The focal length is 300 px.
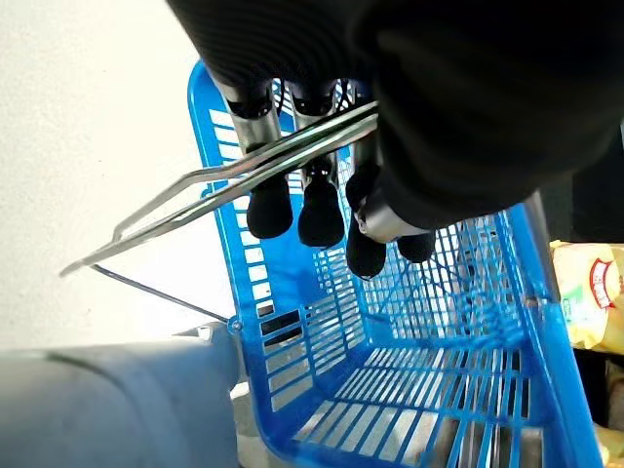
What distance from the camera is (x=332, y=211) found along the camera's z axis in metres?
0.133

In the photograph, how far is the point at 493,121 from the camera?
0.052 meters

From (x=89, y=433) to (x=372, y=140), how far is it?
178 mm

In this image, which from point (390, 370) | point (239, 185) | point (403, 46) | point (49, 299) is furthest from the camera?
point (49, 299)

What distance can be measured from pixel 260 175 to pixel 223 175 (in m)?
0.016

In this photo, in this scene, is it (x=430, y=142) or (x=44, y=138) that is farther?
(x=44, y=138)

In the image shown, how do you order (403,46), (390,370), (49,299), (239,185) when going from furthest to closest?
(49,299), (390,370), (239,185), (403,46)

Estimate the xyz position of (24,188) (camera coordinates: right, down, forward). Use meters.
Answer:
(-0.450, -0.096, 0.466)

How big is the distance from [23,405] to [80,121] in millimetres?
558

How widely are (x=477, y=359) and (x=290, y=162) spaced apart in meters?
0.312

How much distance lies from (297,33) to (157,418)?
190 mm

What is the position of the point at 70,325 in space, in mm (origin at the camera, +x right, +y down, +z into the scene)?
(-374, 111, 462)

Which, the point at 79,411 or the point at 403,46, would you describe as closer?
the point at 403,46

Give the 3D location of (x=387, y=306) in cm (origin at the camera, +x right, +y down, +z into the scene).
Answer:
(9.4, 7.5, 41.6)

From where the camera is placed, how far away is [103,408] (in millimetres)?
145

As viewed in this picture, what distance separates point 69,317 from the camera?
1.520 feet

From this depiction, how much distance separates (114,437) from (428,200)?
0.172 metres

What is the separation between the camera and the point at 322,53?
67 millimetres

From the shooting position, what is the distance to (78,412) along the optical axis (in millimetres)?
135

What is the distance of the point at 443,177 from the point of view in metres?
0.063

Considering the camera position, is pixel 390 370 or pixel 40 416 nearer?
pixel 40 416

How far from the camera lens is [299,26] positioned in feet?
0.200

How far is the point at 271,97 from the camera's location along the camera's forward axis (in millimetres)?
107
